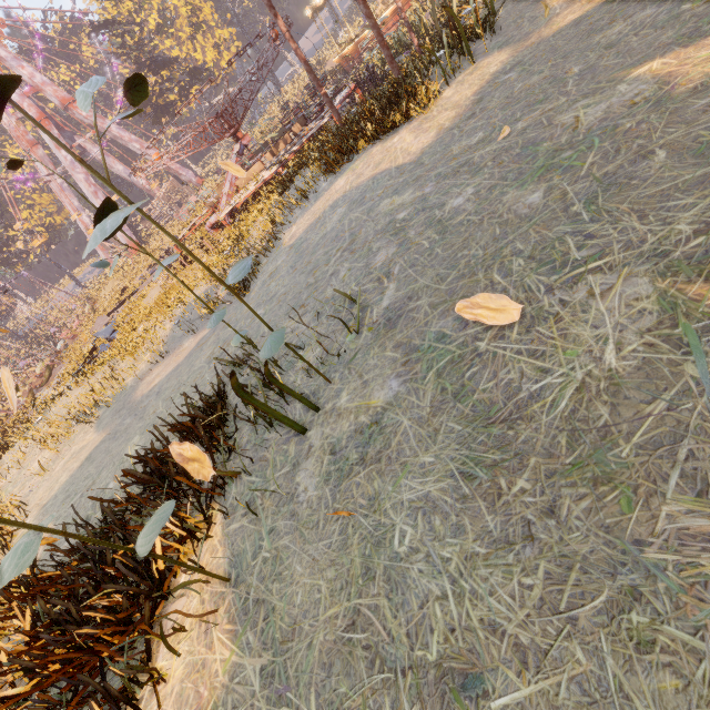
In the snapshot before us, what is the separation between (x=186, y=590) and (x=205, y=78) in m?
58.9

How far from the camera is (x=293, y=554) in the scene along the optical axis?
6.90 feet

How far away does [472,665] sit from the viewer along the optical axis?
132 cm

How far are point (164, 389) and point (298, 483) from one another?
478 centimetres

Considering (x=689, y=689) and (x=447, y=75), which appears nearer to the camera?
(x=689, y=689)

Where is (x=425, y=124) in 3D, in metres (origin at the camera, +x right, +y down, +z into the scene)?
(1.20, -3.91, 6.03)

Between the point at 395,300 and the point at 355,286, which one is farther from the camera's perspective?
the point at 355,286

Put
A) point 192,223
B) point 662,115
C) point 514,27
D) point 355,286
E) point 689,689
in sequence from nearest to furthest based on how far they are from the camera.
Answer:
point 689,689, point 662,115, point 355,286, point 514,27, point 192,223

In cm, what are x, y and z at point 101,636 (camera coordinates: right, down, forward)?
(-168, 187, 236)

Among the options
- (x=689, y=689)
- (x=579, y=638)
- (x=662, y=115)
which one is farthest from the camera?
(x=662, y=115)

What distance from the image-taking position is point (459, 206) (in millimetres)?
3525

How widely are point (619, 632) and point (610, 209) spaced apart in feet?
7.58

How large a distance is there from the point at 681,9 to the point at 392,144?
395 centimetres

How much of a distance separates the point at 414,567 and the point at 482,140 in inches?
181

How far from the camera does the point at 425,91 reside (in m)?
6.95

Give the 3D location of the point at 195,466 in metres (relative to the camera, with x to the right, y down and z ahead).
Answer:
(-1.02, 0.71, 2.27)

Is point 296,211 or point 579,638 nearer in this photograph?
point 579,638

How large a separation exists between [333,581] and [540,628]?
99 centimetres

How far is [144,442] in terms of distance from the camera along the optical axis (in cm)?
484

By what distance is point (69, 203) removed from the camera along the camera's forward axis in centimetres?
4500

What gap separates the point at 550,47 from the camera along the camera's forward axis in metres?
4.91

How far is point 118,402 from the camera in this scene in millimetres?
7867

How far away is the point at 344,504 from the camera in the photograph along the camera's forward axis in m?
2.11
